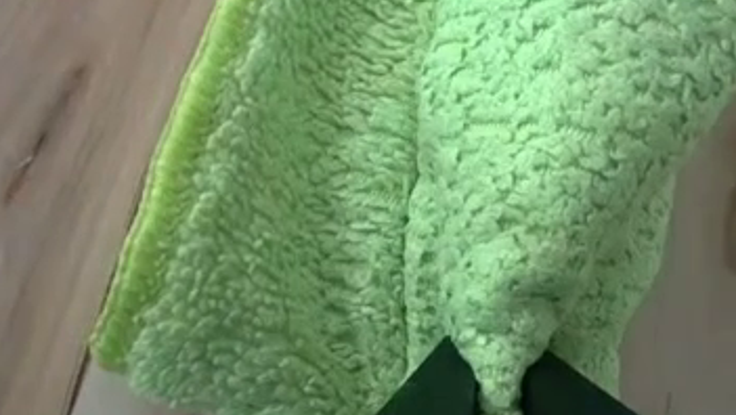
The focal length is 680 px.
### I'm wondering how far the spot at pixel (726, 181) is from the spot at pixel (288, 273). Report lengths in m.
Approximately 0.085 m.

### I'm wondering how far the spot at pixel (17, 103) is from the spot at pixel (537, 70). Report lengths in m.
Approximately 0.080 m.

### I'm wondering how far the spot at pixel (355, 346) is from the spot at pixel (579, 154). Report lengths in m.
Approximately 0.044 m.

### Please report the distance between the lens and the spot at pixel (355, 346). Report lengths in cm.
Approximately 10.5 cm.

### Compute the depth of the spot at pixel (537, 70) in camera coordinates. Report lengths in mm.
Approximately 94 mm.

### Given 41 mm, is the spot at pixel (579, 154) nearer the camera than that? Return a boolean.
False

